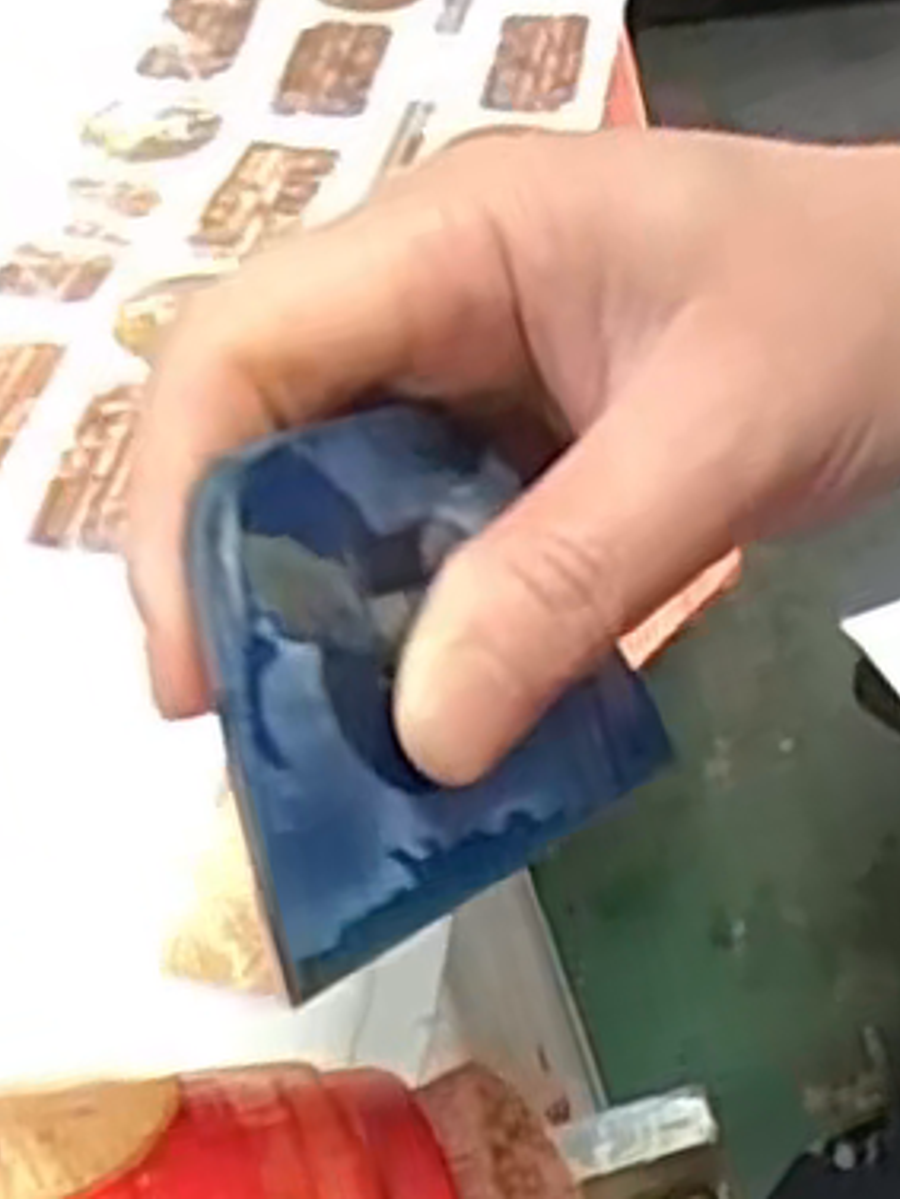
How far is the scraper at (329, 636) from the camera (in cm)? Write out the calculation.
Edge pixels: (234, 454), (492, 886)
Real size ≈ 6.1 cm
Size in pixels = √((492 − 234)² + (886 − 454)²) = 503 px
Focal length ≈ 1890 px
Distance from the camera = focal length × real size / size in pixels = 1890 × 6.1 / 503 = 22.9 cm
